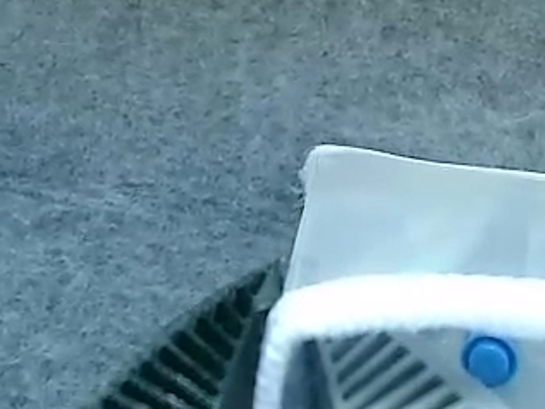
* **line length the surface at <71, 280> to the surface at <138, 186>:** 4.2 centimetres
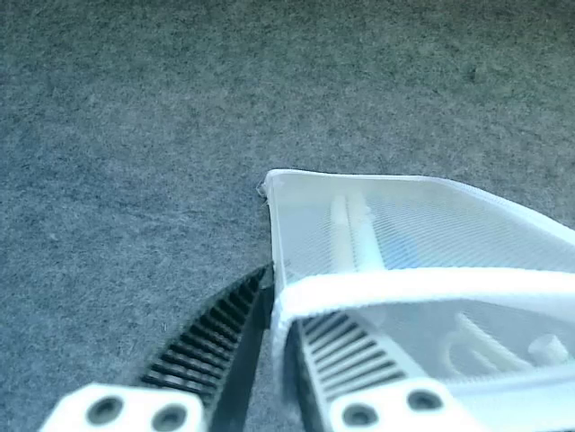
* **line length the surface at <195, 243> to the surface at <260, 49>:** 16.6 centimetres
